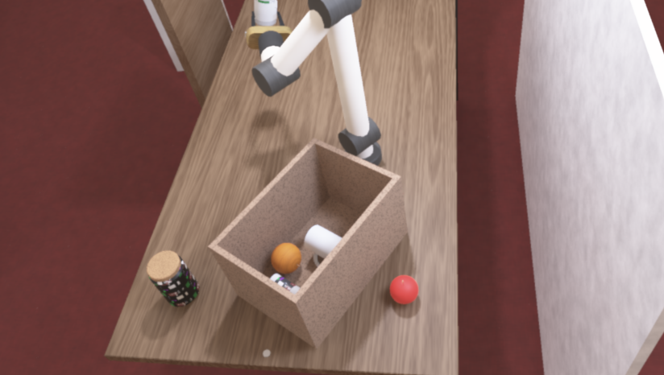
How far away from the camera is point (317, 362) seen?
50.14 inches

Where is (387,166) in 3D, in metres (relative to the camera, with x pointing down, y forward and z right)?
(-0.058, 1.610, 0.157)

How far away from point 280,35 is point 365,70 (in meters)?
0.503

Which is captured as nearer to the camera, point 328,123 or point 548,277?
point 328,123

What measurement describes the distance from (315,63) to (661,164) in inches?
51.29

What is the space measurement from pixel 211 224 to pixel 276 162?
0.883ft

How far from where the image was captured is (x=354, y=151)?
154.7cm

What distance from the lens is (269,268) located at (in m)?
1.455

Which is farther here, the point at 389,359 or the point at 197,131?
the point at 197,131

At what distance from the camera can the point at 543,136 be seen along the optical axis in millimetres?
2025

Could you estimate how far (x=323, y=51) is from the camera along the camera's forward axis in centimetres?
200.9

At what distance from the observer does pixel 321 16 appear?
49.03 inches

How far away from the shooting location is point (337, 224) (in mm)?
1508

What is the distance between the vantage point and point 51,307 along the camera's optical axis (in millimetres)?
2615

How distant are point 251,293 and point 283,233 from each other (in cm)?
19.9

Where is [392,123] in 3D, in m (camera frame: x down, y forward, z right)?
(-0.194, 1.718, 0.184)

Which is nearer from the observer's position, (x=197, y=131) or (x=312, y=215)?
(x=312, y=215)
